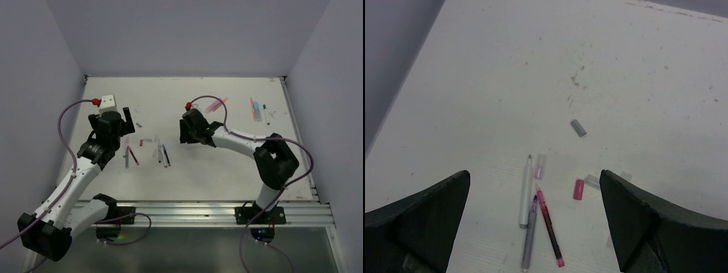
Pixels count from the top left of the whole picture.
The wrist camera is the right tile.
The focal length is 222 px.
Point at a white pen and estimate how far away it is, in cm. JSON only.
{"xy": [526, 193], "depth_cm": 33.5}
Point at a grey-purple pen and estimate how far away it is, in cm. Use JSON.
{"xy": [529, 234], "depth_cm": 31.7}
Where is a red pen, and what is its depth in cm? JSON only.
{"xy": [549, 228], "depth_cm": 32.1}
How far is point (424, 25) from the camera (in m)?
0.441
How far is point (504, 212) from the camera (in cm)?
33.2
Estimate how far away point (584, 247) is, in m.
0.322
